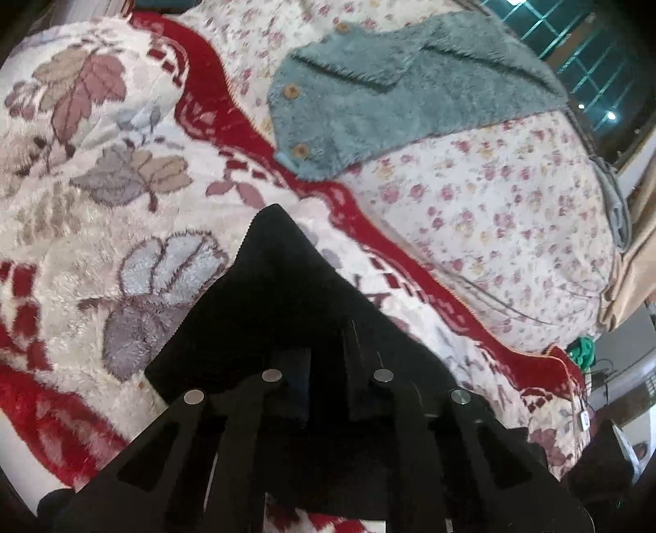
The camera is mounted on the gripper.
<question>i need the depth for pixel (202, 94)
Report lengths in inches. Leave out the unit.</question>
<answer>11.8</answer>
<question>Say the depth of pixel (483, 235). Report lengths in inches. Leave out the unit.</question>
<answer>16.7</answer>
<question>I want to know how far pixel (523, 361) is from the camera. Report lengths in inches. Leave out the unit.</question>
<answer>18.8</answer>
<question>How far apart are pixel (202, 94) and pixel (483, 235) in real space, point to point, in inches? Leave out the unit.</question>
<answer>22.4</answer>
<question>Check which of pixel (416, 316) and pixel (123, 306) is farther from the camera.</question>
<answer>pixel (416, 316)</answer>
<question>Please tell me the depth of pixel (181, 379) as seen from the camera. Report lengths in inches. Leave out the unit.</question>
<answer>4.2</answer>
